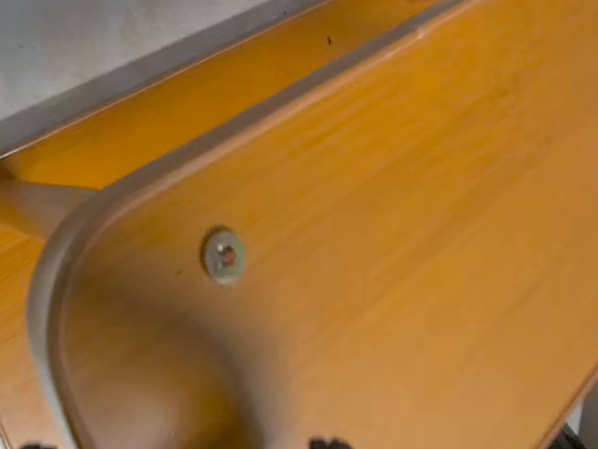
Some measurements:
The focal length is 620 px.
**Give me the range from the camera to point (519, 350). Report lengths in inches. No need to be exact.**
about 6 inches

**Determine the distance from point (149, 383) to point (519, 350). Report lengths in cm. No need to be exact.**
about 9 centimeters

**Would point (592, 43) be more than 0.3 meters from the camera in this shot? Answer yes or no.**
no

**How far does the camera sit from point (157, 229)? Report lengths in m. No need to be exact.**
about 0.09 meters

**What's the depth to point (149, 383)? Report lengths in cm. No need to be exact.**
about 9 centimeters

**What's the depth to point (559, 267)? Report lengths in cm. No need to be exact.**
about 16 centimeters

